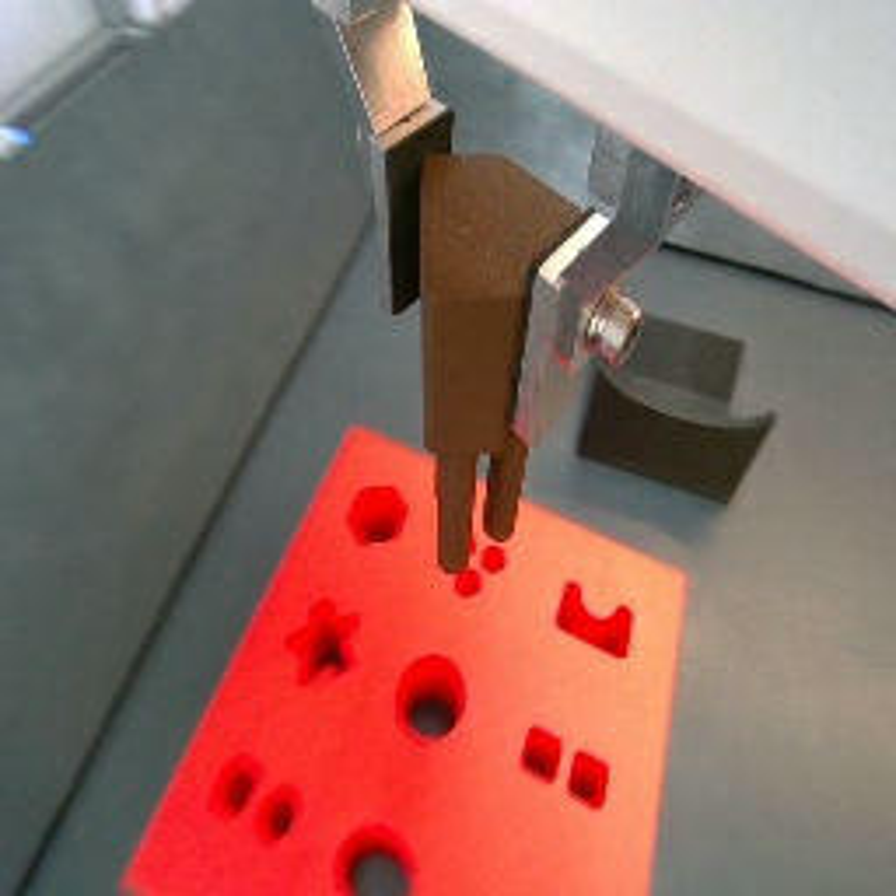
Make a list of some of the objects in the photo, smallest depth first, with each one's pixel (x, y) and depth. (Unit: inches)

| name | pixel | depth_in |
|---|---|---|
| red shape sorter board | [498, 726] | 11.3 |
| black curved plastic block | [666, 418] | 15.1 |

